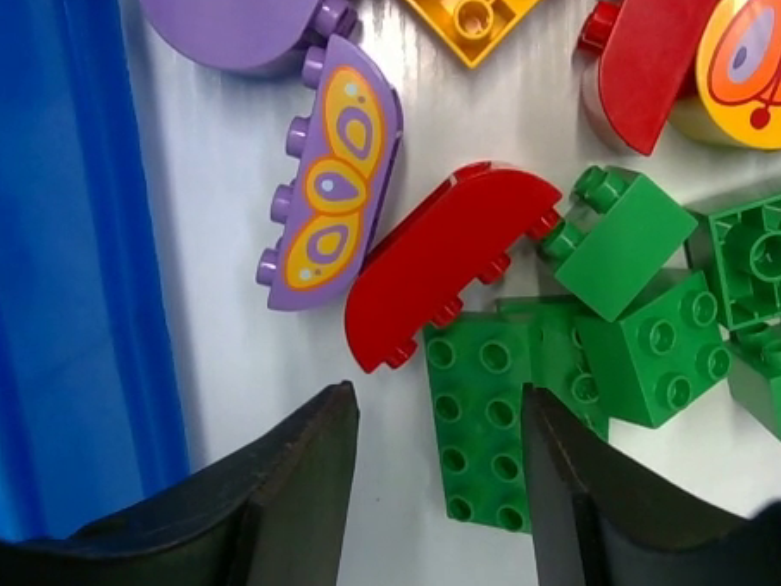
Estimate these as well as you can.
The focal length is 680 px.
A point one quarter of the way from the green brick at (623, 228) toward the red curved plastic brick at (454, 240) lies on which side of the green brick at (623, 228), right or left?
Left
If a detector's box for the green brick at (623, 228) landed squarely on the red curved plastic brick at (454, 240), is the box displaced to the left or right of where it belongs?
Left
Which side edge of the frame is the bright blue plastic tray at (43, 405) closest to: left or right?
Left
